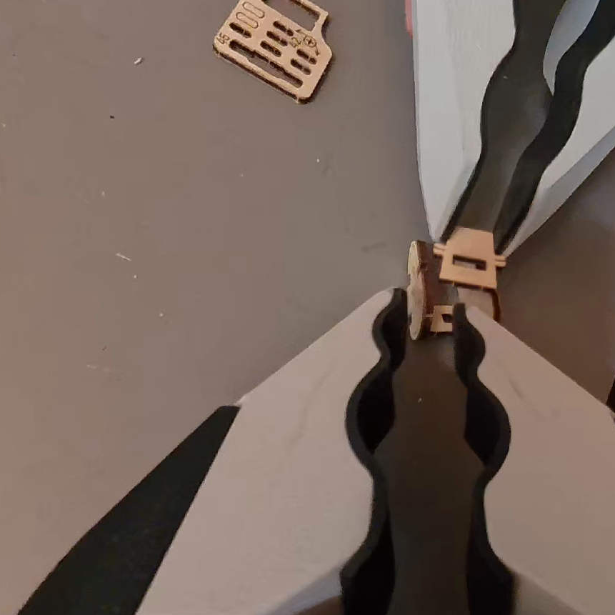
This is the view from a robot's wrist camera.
### Let me know the depth of pixel (298,198). Answer in a sentence.
The depth of pixel (298,198) is 16.6 cm.

### How far away from the viewer does the grey table at pixel (52,230) sit? Answer in a sentence.
From the lens, the grey table at pixel (52,230) is about 14.9 cm away.

### In the actual world, pixel (107,531) is how far from the grey table at pixel (52,230)? Answer in a sentence.
The real-world distance between pixel (107,531) and the grey table at pixel (52,230) is approximately 8.8 cm.

### How far does pixel (41,296) sit from the small slotted wooden block at pixel (467,261)? Answer in a sentence.
In the real scene, the small slotted wooden block at pixel (467,261) and pixel (41,296) are separated by 9.9 cm, point to point.

### How far apart are pixel (11,433) and pixel (19,578) in real space, point to point? Answer in a sentence.
The distance from pixel (11,433) to pixel (19,578) is 2.8 cm.

